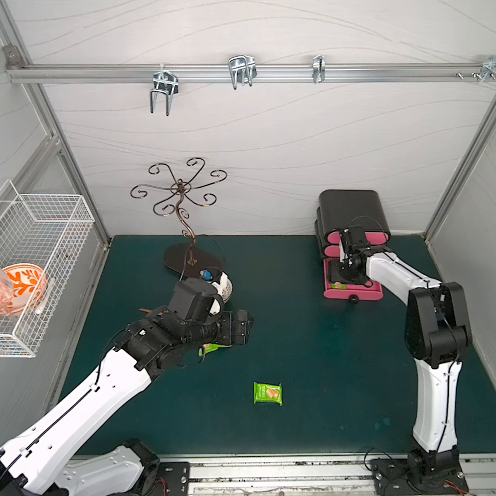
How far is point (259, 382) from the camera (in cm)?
88.7
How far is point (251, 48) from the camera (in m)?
0.812
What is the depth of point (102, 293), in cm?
110.1
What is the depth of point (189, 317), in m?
0.547
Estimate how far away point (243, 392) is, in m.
0.879
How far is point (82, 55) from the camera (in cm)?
81.8
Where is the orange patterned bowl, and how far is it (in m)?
(14, 290), 0.678 m
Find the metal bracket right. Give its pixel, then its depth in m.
(488, 70), 0.784 m
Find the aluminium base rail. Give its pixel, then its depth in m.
(215, 477), 0.765 m
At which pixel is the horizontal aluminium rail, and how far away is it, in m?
(16, 73), 0.788 m
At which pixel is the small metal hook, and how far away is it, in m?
(318, 72), 0.803 m
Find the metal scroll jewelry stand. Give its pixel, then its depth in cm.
(180, 259), 114.5 cm
